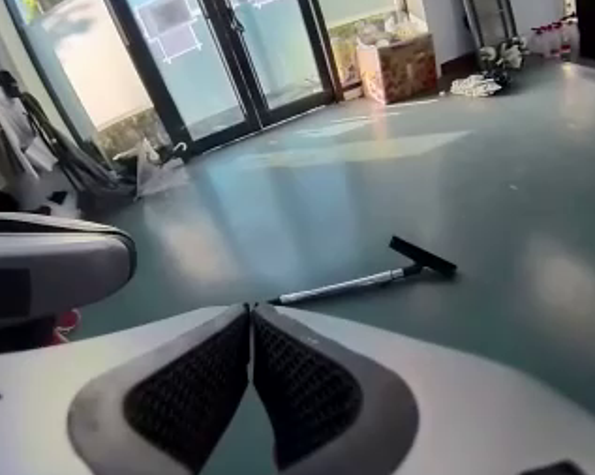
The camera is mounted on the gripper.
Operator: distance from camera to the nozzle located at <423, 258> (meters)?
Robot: ~1.07 m
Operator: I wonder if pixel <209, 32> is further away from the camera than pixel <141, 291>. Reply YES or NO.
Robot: YES
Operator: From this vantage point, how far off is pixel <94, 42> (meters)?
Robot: ~1.68 m
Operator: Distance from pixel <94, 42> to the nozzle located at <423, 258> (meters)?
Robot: ~2.85 m
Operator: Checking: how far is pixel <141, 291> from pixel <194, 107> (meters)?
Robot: ~1.76 m
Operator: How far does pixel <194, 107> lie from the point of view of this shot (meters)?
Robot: ~2.31 m
